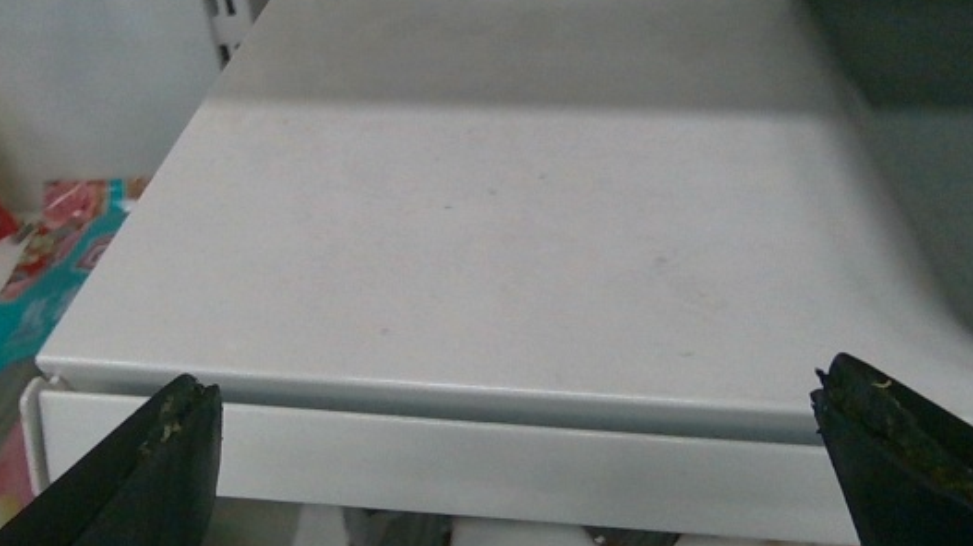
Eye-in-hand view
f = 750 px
How far off are the gripper fingertips from the shelf lip at (x=449, y=458)?

about 106 millimeters

